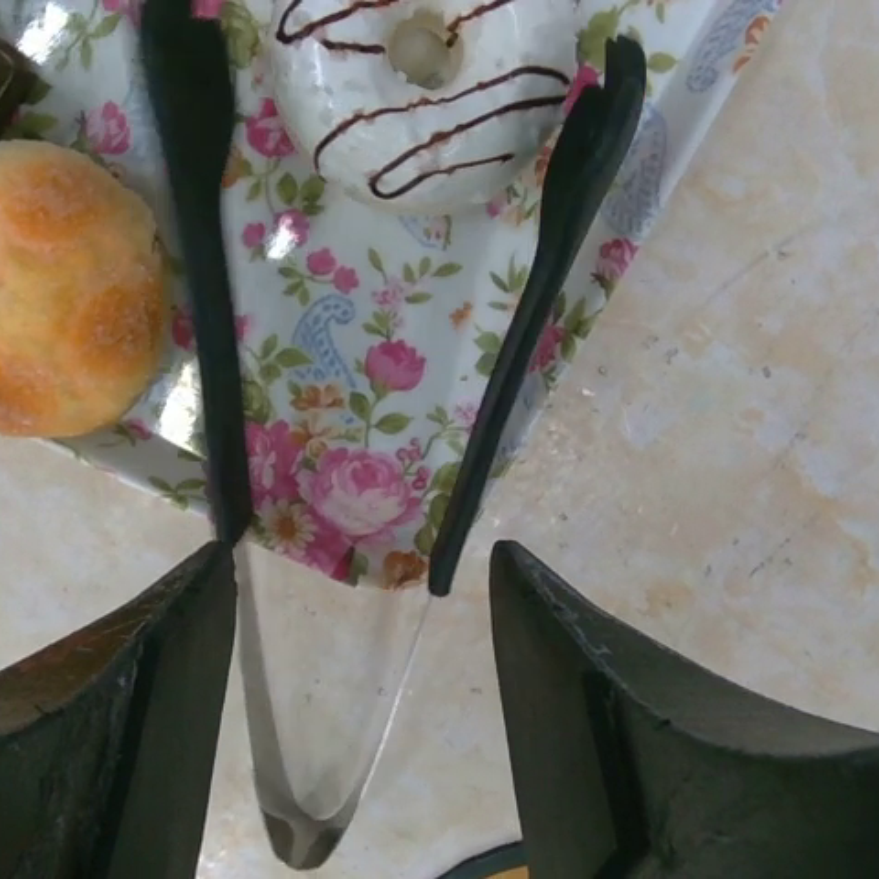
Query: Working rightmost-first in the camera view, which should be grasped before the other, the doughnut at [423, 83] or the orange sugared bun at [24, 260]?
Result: the doughnut
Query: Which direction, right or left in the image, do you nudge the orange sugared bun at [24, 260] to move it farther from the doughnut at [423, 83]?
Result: left
